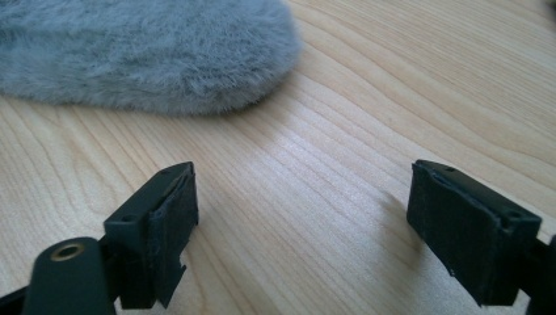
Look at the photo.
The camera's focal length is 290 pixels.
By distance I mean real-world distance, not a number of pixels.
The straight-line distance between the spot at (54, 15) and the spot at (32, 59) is 2cm.
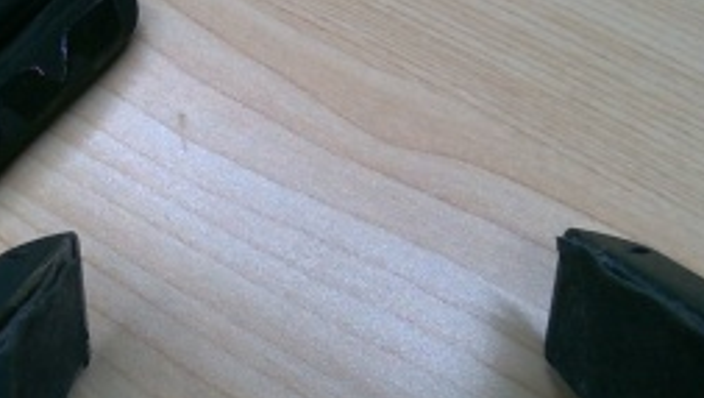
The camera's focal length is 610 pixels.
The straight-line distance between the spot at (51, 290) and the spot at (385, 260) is 6cm.
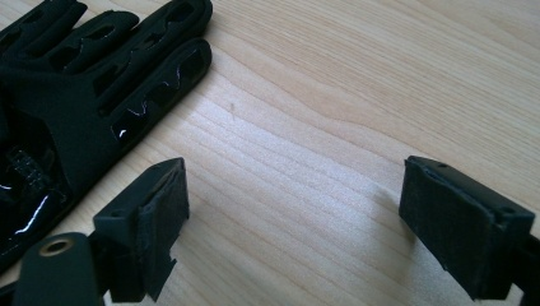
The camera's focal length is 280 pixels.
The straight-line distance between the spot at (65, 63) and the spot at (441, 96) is 17cm.
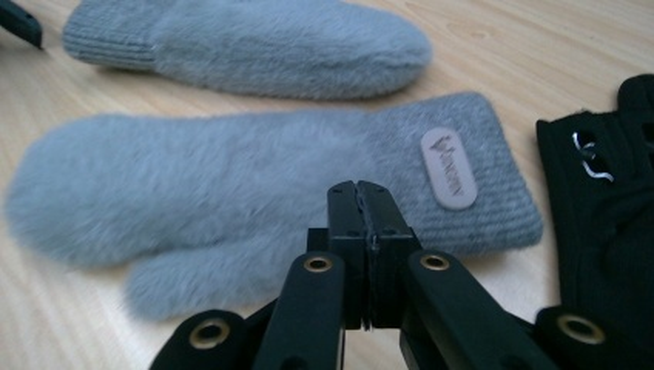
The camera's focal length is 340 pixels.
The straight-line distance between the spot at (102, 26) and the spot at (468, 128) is 22cm.
